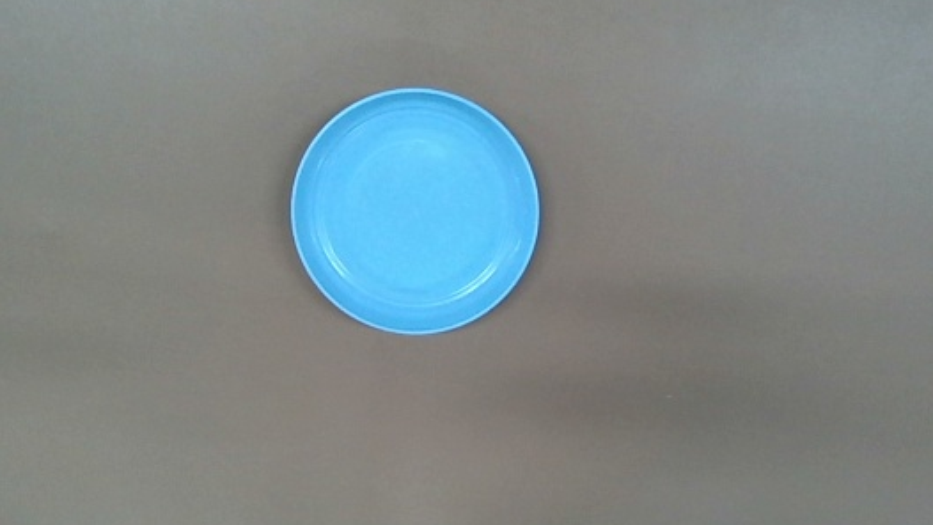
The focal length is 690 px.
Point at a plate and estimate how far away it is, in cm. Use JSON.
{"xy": [414, 199], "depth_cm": 56.8}
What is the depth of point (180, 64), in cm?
53.4
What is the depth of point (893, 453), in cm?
66.1
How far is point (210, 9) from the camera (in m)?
0.52
